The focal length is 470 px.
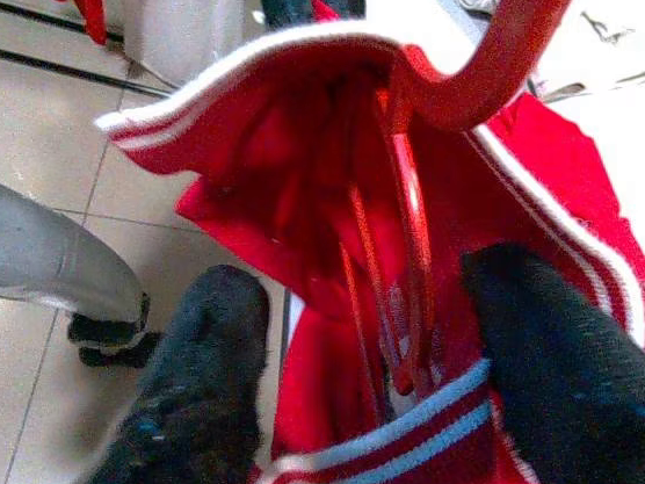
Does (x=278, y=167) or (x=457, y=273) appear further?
(x=278, y=167)

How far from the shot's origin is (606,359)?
0.194 ft

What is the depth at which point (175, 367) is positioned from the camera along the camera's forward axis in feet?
0.220

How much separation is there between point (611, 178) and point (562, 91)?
0.095 metres

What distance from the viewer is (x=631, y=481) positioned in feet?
0.174

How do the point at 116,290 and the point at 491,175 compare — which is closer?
the point at 491,175

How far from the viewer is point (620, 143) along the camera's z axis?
442 mm

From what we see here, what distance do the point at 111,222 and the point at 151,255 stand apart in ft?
0.351

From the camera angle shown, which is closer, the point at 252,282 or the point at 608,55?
the point at 252,282

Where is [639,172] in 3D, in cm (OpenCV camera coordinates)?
(30.3, -6.6, 43.2)

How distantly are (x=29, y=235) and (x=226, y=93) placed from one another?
1.276ft

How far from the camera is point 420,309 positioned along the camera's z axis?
100 mm

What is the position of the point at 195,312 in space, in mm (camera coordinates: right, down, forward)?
(-22, 12, 81)

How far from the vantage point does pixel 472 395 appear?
8.0 cm

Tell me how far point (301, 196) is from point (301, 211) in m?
0.010

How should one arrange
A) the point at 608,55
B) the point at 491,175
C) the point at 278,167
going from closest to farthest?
the point at 491,175 < the point at 278,167 < the point at 608,55

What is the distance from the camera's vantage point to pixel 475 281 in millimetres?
88

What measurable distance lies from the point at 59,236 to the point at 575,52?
1.727 feet

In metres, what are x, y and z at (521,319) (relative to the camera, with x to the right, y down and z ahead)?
(0.032, 0.012, 0.073)

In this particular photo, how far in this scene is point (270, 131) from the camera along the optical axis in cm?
12.3

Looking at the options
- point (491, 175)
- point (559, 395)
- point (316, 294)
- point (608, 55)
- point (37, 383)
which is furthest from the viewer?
point (37, 383)

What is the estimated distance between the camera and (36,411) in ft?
2.545
